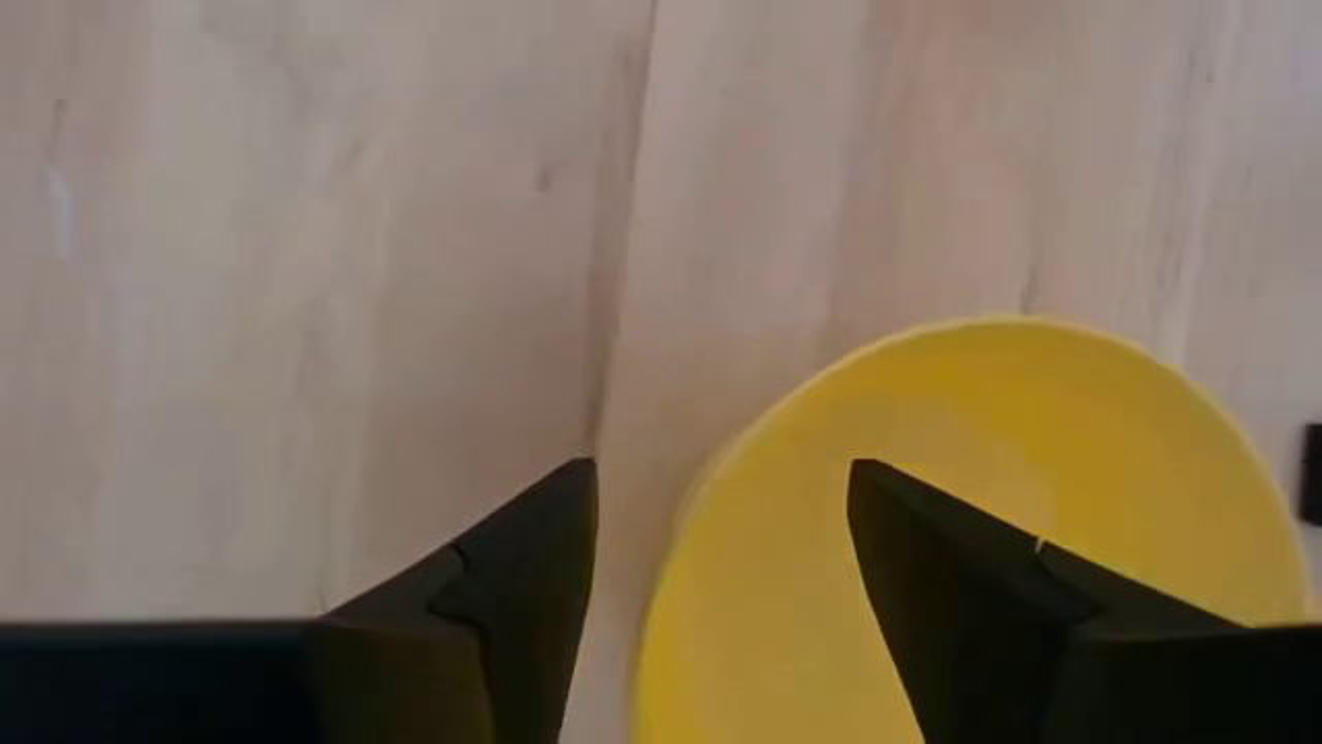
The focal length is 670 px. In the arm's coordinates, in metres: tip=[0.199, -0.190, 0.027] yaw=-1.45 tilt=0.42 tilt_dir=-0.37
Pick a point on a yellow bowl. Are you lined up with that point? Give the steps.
Yellow bowl: pixel (1021, 410)
Going straight down, the gripper lands at: (674, 467)
Offset right in the picture ≈ 0.083 m
Offset up in the picture ≈ 0.012 m
Picture right, in the arm's axes = (cos(yaw), sin(yaw)) = (cos(-1.45), sin(-1.45)) = (0.121, -0.993)
Picture up, in the arm's axes = (-sin(yaw), cos(yaw)) = (0.993, 0.121)
Move = offset right · picture right + offset up · picture up = 0.083 · (0.121, -0.993) + 0.012 · (0.993, 0.121) = (0.022, -0.081) m
Target = tip + move = (0.199, -0.190) + (0.022, -0.081) = (0.221, -0.271) m
Length of the move = √(0.022² + (-0.081)²) = 0.084 m
Lined up (within 0.02 m)? 0.084 ≥ 0.02, so no
